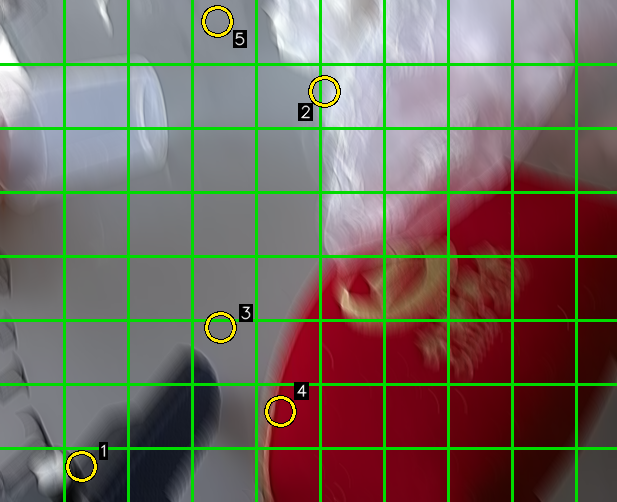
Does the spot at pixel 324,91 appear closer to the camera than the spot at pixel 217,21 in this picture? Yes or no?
Yes
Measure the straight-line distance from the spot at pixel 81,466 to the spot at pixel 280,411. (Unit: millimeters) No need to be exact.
Around 39 mm, point to point.
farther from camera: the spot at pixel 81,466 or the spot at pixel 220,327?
I think the spot at pixel 220,327.
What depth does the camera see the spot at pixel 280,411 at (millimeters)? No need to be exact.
It's 91 mm away.
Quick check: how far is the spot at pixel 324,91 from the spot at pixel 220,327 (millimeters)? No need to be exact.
About 91 mm.
